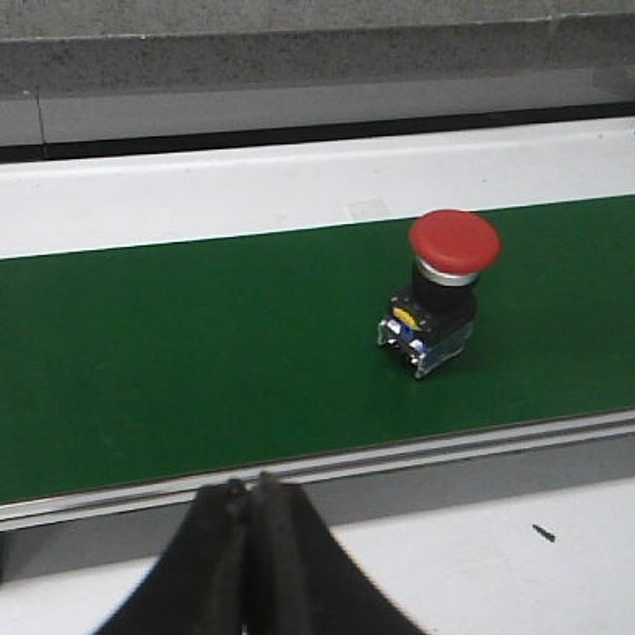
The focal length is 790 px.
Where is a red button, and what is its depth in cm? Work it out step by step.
Position in the image: (453, 242)
Opposite edges: (410, 241), (499, 241)
Apparent size = 499 − 410 = 89 px
True size ≈ 3.8 cm
Depth = focal length × true size / apparent size = 790 × 3.8 / 89 = 33.7 cm
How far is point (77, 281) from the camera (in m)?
0.415
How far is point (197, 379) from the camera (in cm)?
37.7
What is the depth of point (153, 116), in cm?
58.3
